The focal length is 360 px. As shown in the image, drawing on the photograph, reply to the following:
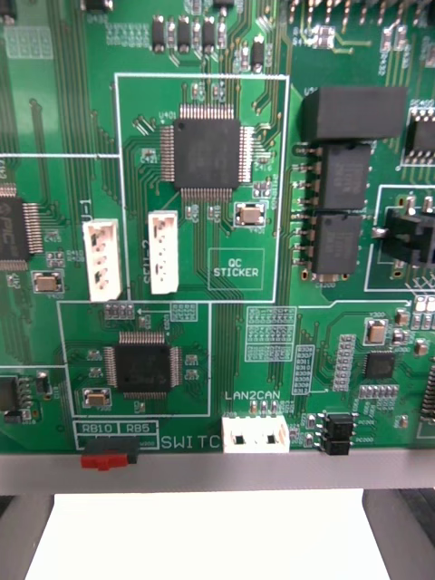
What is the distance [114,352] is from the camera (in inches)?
2.48

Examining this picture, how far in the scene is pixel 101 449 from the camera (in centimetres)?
6.6

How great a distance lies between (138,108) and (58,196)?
18 millimetres

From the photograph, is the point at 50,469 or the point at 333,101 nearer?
the point at 333,101

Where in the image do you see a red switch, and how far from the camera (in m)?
(106, 459), 0.064 m

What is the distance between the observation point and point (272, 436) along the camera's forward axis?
6.8 cm

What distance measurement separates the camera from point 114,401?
0.07m

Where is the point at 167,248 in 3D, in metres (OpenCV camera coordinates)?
(-0.007, -0.007, 0.057)

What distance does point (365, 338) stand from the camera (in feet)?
0.21

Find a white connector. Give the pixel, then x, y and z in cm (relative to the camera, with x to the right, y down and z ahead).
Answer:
[256,436], at (0.8, 2.8, 6.7)

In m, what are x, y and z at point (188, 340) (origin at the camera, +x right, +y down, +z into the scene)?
(-0.004, 0.009, 0.064)

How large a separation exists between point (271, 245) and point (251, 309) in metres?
0.01

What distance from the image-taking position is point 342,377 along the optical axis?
0.07 metres

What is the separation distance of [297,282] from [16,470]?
68 millimetres

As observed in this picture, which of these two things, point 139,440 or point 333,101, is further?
point 139,440

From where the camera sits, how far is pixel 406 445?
0.07 m

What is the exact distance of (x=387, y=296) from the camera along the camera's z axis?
0.06 meters
